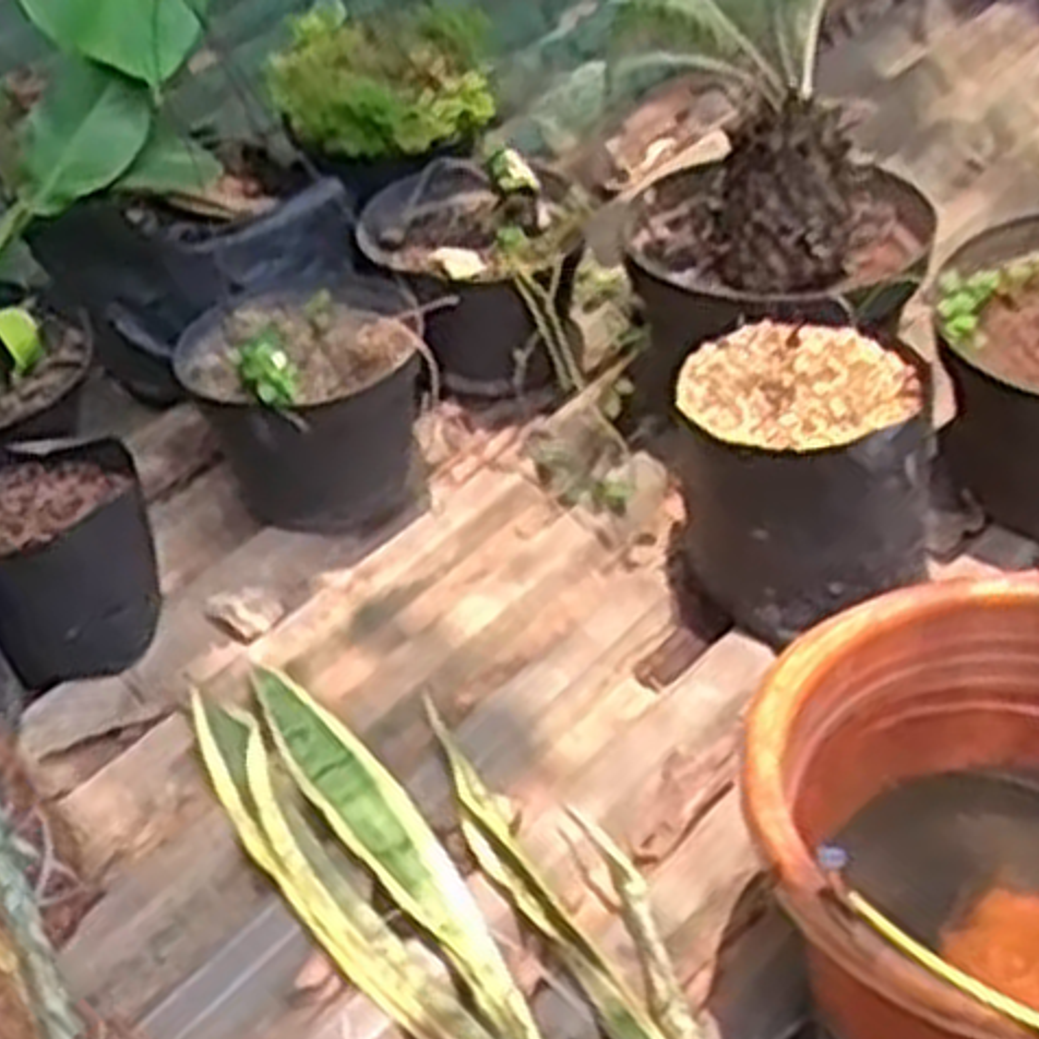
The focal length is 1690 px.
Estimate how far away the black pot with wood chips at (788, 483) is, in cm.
108.6
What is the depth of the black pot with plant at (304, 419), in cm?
120.2
